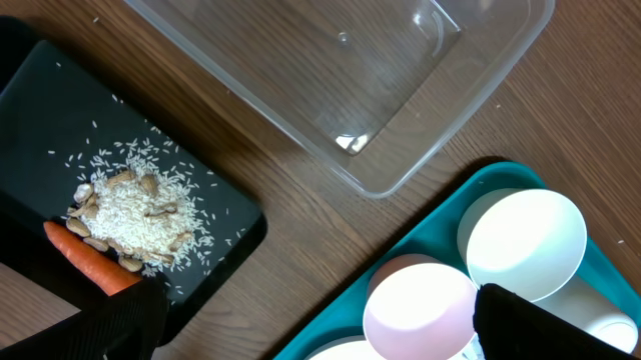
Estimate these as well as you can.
To bring the jaws onto the black tray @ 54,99 vertically in the wrist view, the gripper should travel 1.1 cm up.
Straight-line range from the fingertips to the carrot: 30.6 cm.
Counting only the direction the gripper points, the cup @ 522,236 is ahead of the jaw tips by 21.4 cm.
The cup @ 522,236 lies to the gripper's right.
